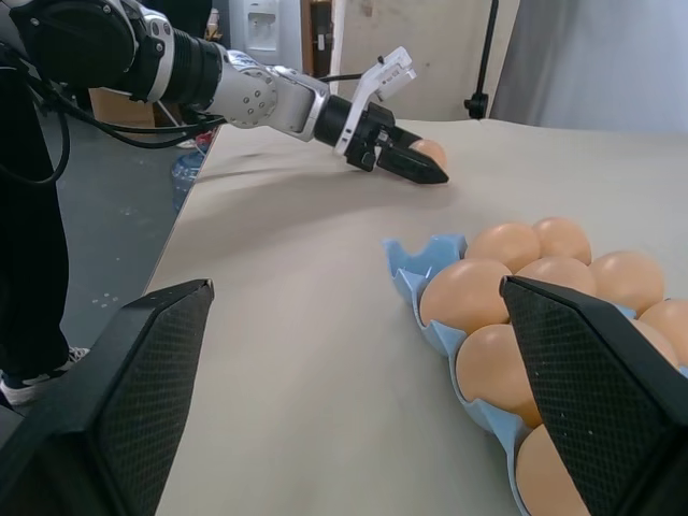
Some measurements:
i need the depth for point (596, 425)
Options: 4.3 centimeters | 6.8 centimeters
6.8 centimeters
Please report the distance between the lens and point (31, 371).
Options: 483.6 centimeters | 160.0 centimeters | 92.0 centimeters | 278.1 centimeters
92.0 centimeters
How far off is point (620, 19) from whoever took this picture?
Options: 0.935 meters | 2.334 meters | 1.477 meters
0.935 meters
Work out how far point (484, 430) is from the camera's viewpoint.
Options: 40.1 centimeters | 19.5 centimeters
19.5 centimeters
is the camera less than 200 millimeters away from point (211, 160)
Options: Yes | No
No
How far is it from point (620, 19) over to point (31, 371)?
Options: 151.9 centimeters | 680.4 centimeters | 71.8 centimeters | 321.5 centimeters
151.9 centimeters
